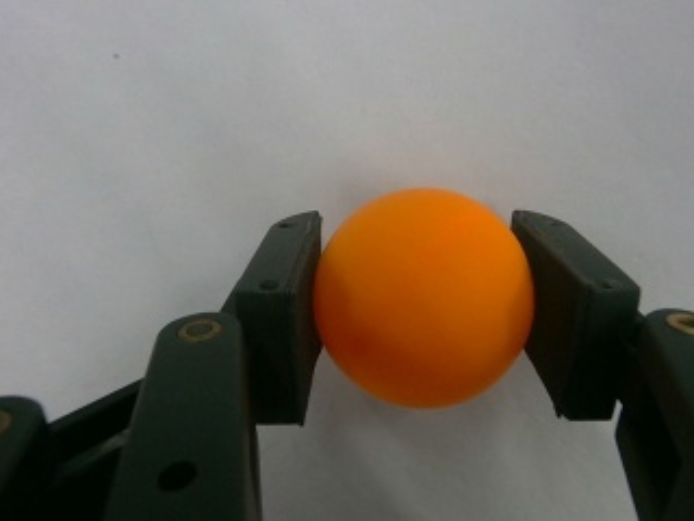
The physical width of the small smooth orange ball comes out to 1.6 in.
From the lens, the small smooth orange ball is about 3.2 in away.
